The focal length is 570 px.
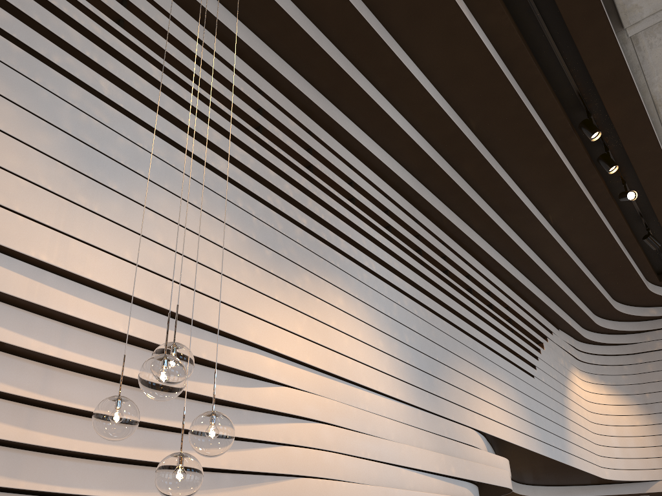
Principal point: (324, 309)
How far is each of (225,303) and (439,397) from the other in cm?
265

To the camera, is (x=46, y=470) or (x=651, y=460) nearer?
(x=46, y=470)

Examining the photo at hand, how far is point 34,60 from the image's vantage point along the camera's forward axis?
2764 mm

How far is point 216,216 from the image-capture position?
348 cm

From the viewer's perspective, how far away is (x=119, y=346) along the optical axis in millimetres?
2850

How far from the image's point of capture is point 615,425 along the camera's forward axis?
31.5 feet

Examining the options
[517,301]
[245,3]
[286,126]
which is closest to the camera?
[245,3]

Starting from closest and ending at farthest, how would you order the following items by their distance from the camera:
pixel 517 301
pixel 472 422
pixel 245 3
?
pixel 245 3, pixel 472 422, pixel 517 301

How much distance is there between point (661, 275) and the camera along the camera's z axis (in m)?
9.61

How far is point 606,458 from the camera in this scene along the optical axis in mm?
9208

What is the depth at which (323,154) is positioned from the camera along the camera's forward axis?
490 centimetres

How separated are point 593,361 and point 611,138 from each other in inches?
186

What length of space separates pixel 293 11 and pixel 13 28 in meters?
2.21

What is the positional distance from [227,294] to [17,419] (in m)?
1.29

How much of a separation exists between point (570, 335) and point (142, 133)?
27.8 feet

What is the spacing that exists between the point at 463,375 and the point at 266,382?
9.40 ft

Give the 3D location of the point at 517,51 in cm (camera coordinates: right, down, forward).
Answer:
(178, -238, 526)

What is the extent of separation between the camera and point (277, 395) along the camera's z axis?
354 centimetres

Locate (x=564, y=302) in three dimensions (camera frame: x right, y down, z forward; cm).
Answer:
(376, -11, 895)

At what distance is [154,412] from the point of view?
3.00 meters

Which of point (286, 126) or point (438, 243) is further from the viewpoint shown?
point (438, 243)

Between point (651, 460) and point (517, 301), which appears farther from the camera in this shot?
point (651, 460)

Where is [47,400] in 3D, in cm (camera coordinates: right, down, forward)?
(-125, 41, 258)
